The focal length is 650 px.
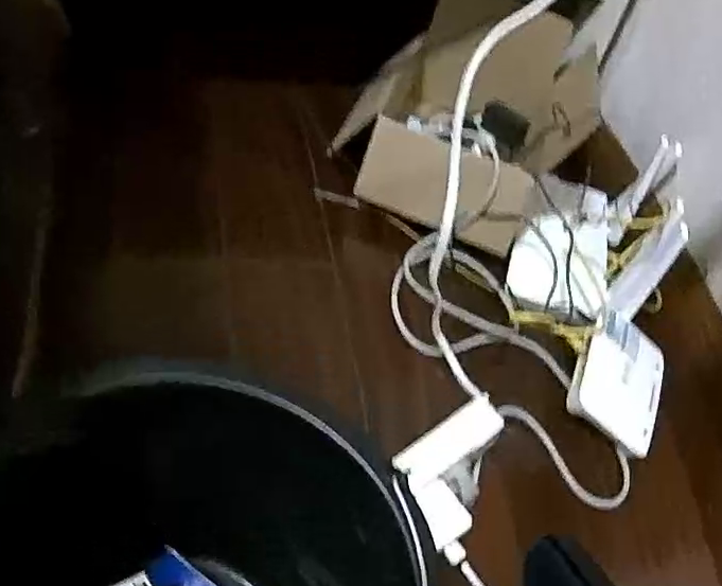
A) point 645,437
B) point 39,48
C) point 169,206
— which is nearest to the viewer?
point 39,48

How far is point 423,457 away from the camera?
51.9 cm

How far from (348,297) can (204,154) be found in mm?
270

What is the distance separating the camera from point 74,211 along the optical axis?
2.227ft

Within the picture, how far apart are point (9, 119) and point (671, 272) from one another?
0.81 m

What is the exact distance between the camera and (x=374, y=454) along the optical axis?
31.0cm

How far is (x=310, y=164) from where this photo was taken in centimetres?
81.8

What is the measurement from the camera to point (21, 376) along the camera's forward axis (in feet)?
1.50

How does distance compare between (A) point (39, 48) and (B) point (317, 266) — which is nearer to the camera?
(A) point (39, 48)

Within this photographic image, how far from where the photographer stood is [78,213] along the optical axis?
678mm

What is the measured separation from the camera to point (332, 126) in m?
0.88

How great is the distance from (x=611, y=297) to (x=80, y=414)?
0.61 metres

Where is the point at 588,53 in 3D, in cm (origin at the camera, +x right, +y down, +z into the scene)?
(31.4, -32.2, 80.1)

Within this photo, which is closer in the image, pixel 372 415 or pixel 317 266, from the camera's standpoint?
pixel 372 415

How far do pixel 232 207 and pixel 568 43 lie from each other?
0.52 metres

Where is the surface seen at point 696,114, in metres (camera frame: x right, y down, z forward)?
(0.437, -0.232, 0.739)

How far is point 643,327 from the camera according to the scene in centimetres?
74.6

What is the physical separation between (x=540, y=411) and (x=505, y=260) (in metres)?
0.20

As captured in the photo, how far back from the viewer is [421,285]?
724mm

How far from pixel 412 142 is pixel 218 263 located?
0.25 metres

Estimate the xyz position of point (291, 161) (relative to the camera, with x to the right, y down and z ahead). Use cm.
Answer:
(-8.6, -16.7, 81.3)

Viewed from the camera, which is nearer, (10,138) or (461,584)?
(461,584)

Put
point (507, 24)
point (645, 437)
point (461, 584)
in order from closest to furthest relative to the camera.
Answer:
point (507, 24), point (461, 584), point (645, 437)
